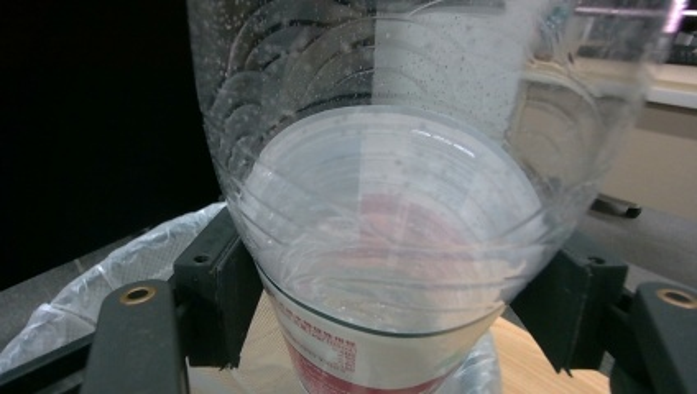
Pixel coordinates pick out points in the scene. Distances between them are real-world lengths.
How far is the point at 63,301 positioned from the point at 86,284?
1.4cm

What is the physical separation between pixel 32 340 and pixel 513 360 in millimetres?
488

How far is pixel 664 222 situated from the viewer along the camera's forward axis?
1.664 metres

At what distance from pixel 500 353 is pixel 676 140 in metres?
1.133

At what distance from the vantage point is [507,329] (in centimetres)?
49.9

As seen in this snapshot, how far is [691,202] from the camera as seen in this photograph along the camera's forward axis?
1.166 meters

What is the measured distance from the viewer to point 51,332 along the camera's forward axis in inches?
8.27

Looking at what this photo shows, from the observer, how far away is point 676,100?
1.069 meters

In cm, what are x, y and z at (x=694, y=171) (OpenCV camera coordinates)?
(110.0, -8.0, 112.8)

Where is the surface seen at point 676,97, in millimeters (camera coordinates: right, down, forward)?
(986, -298, 1067)

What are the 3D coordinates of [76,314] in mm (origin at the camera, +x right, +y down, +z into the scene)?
(-166, 72, 217)

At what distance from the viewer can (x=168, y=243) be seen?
26.7 cm

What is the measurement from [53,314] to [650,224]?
2.142 metres

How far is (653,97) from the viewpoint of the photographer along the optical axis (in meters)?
1.104

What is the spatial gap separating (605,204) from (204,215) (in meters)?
2.071

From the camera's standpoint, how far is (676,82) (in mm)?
1094

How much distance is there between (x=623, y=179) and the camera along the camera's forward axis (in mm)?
1267
